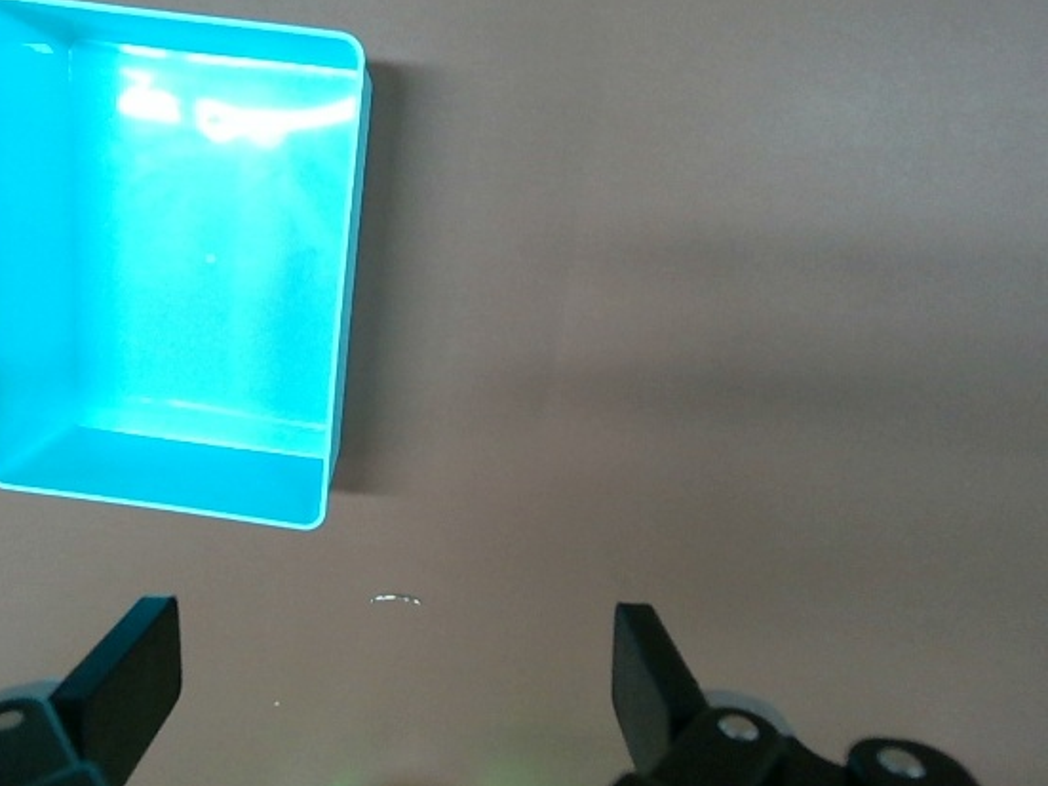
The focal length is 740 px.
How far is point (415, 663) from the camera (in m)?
0.65
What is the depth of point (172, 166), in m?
0.55
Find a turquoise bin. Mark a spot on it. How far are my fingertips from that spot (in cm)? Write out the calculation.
Where the fingertips would meet: pixel (399, 644), depth ≈ 16.4 cm
Turquoise bin: pixel (166, 158), depth ≈ 54.4 cm
Forward = object depth - fingertip depth = 54.4 - 16.4 = 38.0 cm
Right of the fingertips ≈ -19.7 cm
Down from the fingertips ≈ -21.6 cm
Distance = √(forward² + right² + down²) = √(38.0² + (-19.7)² + (-21.6)²) = 47.9 cm
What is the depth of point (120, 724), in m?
0.12
